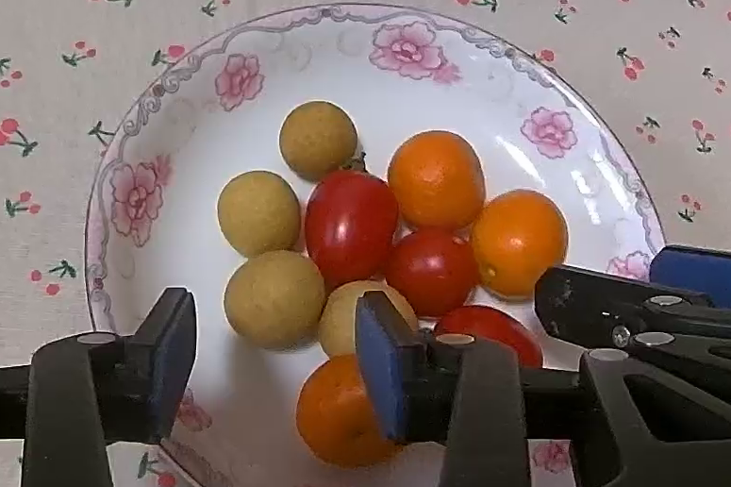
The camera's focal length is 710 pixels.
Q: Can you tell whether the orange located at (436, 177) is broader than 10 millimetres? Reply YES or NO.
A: YES
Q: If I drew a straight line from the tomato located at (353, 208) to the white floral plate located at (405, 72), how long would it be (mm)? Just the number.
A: 71
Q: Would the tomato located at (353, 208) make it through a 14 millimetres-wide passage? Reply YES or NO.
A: NO
